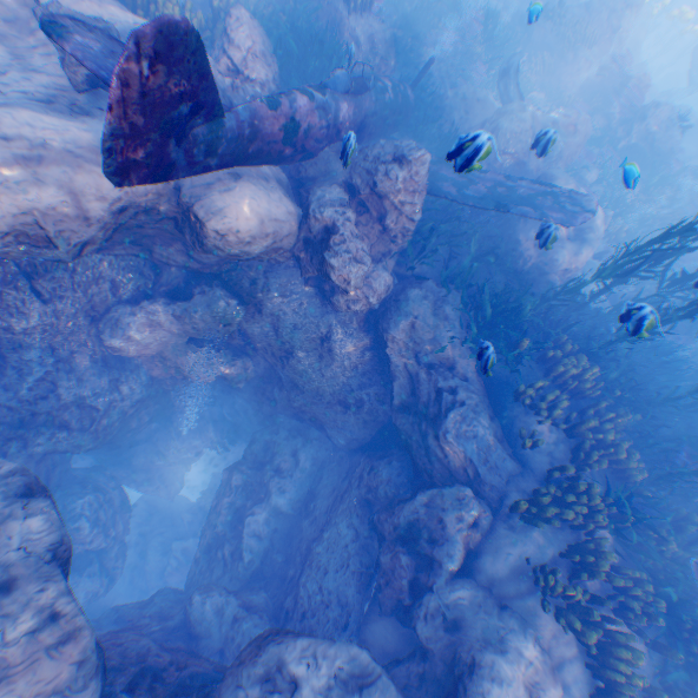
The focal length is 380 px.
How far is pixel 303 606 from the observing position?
8.30m

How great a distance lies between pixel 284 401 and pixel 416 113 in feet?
35.1

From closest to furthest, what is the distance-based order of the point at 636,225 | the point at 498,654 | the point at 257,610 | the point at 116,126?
1. the point at 116,126
2. the point at 498,654
3. the point at 257,610
4. the point at 636,225

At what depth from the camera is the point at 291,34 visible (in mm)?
10383

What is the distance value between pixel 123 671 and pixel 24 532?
2.70 m

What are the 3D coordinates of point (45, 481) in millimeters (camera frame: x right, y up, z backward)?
(-8015, -3499, -9860)

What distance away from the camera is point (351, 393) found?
33.0ft

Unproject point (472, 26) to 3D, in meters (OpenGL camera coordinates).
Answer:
(5.23, 13.73, -16.09)

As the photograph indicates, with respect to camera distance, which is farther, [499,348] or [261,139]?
[499,348]

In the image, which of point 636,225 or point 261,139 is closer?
point 261,139

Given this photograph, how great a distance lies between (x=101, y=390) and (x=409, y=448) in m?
7.40

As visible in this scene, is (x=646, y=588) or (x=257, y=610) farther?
(x=257, y=610)

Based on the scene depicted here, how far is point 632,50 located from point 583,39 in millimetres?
10602

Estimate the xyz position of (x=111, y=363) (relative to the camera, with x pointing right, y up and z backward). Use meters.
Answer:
(-5.78, -0.36, -9.10)

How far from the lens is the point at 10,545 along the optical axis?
492 cm

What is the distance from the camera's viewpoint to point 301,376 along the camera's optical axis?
10041 mm

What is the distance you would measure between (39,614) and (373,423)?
7.55 metres

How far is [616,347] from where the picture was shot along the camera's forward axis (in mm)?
11190

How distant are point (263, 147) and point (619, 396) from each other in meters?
9.91

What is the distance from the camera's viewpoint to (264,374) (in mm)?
11275

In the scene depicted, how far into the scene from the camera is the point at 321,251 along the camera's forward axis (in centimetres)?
756

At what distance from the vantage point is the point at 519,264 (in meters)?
11.4

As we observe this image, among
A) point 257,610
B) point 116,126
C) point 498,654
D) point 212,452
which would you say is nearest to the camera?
point 116,126
